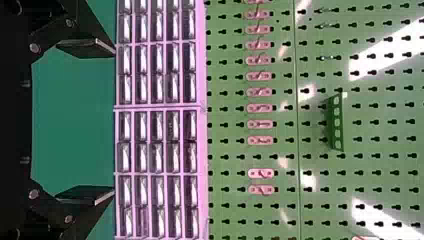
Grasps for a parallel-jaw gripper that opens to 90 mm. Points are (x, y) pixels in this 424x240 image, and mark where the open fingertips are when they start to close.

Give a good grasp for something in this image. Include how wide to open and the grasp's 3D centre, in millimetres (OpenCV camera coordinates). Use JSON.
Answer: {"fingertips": [[328, 120], [350, 119]], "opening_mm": 60, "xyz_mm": [354, -5, 601]}

